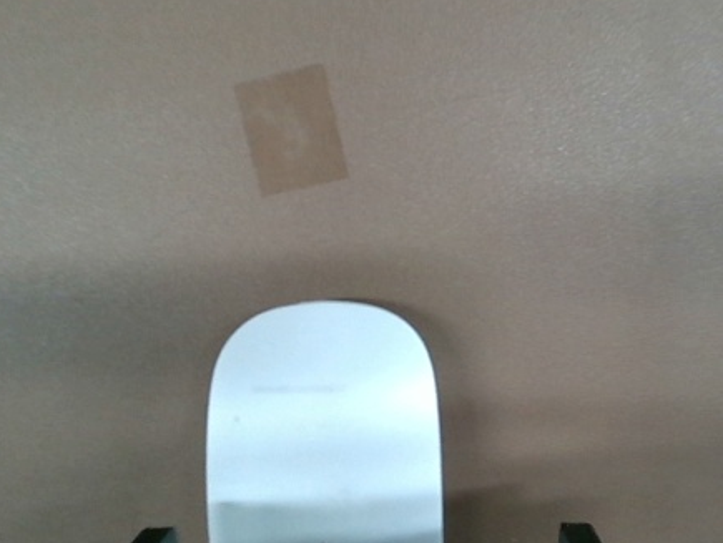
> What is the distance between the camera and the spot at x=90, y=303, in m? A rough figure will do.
0.18 meters
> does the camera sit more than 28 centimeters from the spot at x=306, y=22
No
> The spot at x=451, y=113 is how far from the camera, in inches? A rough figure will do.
6 inches
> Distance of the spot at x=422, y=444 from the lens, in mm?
157 millimeters
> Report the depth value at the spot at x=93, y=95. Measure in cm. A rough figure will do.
17 centimeters
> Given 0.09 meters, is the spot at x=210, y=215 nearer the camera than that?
No
